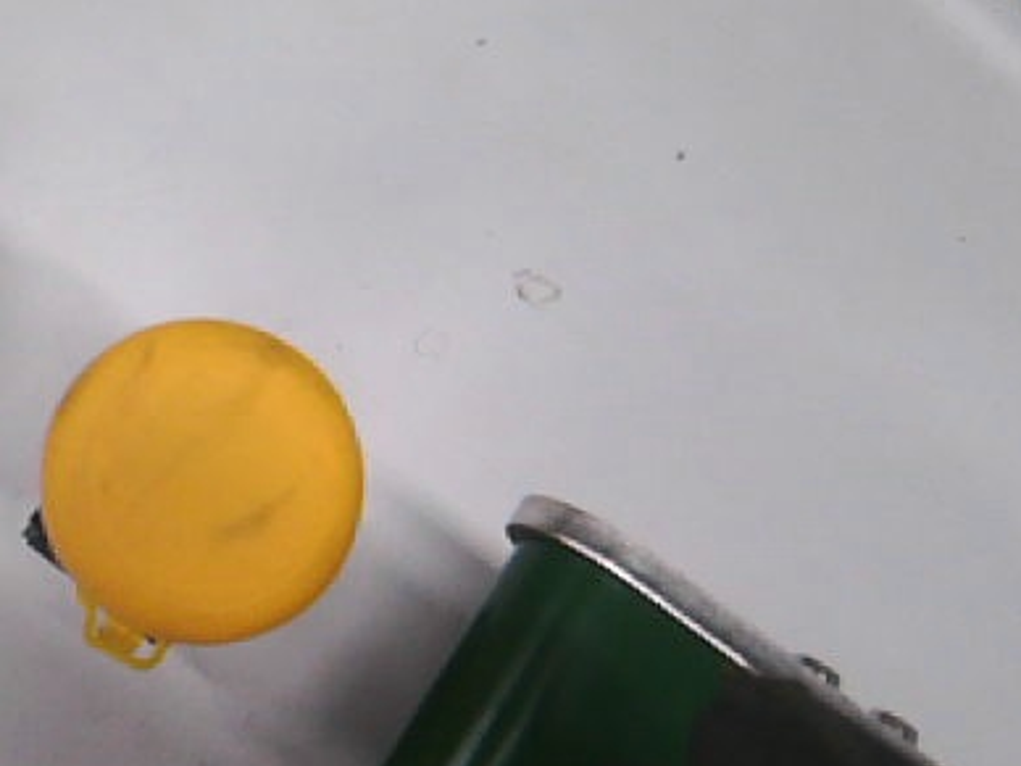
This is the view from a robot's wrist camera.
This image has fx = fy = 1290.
If you stood in front of the camera, facing it, which way, left or right, would you turn your head to look straight at the yellow button at pixel column 203, row 469?
right

If each half of the frame held a separate inventory, which half's inventory, right or left, would be missing the yellow button at pixel column 203, row 469?
right

